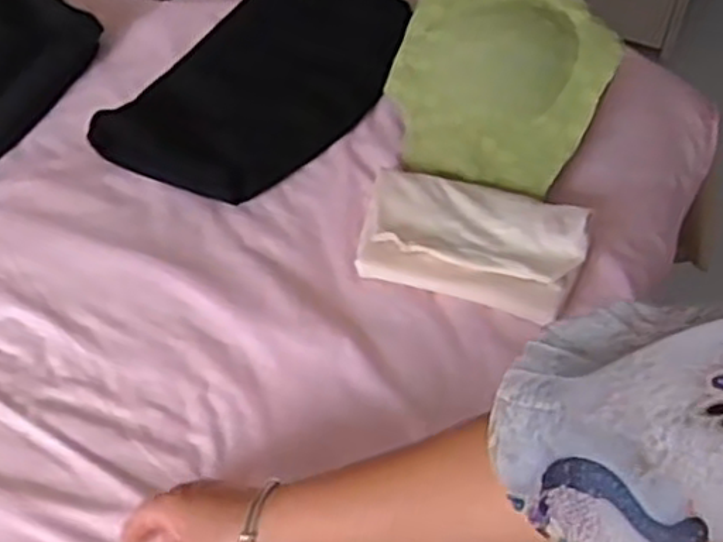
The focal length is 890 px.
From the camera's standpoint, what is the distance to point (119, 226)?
752 mm

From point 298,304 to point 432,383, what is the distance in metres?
0.130

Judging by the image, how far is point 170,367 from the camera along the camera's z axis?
0.687 m

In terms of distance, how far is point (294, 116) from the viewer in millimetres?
815

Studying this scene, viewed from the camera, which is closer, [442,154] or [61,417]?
[61,417]

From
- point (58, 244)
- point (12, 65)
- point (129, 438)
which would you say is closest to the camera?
point (129, 438)

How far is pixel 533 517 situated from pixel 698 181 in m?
0.537

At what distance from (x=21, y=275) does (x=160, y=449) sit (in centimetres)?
19.7

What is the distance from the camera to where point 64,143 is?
81.8cm

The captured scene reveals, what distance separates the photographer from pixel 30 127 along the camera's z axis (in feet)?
2.765

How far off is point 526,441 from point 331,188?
416mm

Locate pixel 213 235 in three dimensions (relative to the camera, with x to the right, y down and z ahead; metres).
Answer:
(-0.123, -0.030, 0.755)

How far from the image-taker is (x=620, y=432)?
40.2cm

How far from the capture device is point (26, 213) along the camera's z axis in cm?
76.5

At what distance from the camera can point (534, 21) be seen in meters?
0.774

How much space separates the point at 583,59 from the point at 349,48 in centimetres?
21.2

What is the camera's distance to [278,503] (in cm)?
50.4

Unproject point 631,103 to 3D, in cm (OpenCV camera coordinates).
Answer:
(24.7, -15.3, 80.8)

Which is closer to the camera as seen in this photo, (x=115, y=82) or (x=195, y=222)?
(x=195, y=222)

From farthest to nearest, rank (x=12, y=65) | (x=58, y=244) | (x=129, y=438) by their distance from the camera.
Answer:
(x=12, y=65) > (x=58, y=244) > (x=129, y=438)

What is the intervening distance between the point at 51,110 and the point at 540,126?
451 millimetres

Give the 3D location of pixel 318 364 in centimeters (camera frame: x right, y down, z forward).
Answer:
(-3.2, 7.1, 67.7)

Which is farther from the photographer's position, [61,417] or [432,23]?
[432,23]
